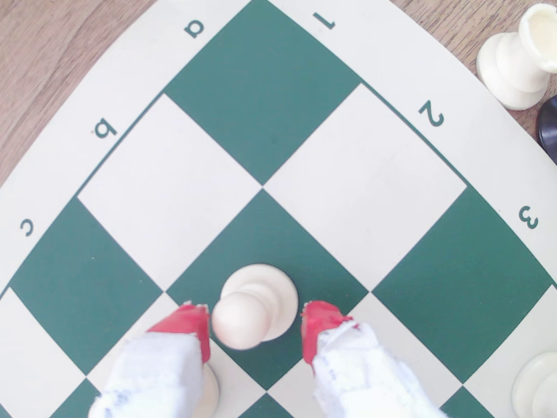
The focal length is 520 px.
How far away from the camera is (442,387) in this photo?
123 mm

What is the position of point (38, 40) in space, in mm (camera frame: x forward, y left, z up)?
(139, 75, 54)

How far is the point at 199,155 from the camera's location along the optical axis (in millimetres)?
131

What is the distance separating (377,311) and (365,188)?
3.1 cm

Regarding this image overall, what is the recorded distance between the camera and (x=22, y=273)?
0.137 meters

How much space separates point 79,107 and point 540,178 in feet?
0.423

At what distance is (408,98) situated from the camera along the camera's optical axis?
0.125m

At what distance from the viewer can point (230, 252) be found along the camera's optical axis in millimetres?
130

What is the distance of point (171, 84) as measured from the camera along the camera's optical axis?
0.133 m

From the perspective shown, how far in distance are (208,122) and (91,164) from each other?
0.035 metres

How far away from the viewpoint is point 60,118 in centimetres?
13.7

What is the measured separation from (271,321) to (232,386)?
0.095 feet

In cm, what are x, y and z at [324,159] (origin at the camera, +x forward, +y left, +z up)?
(12.8, -1.1, 1.2)

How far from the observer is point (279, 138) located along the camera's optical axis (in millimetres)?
129

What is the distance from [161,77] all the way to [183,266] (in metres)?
0.051

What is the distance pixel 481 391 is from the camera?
0.400 ft

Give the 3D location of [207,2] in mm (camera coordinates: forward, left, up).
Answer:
(132, 19, 58)

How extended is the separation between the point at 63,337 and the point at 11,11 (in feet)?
0.358
